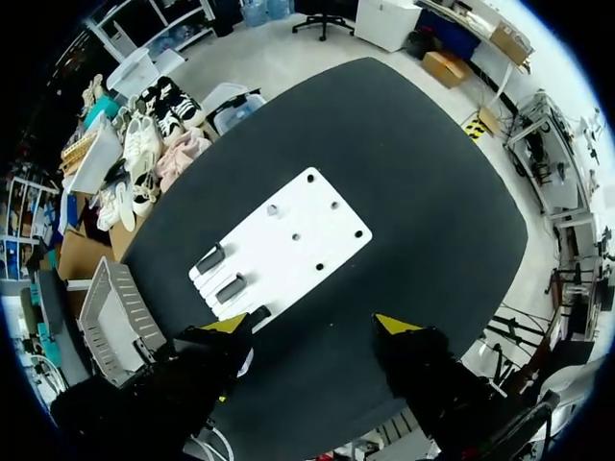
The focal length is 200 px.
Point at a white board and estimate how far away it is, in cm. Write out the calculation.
Position in the image: (280, 245)
Opposite edges: (247, 217), (307, 291)
Size in pixels = √((307 − 247)² + (291 − 217)²) = 95 px
Real size ≈ 15.9 cm
Distance = focal length × real size / size in pixels = 200 × 15.9 / 95 = 33.5 cm
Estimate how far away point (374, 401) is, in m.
0.302
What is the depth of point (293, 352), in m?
0.317
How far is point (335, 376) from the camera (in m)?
0.311
